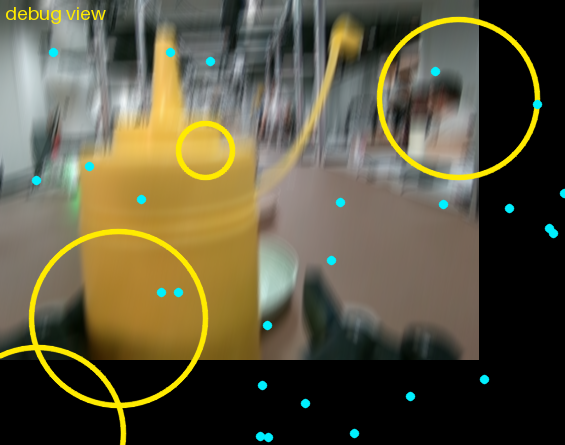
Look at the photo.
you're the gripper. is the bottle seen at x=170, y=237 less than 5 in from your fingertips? yes
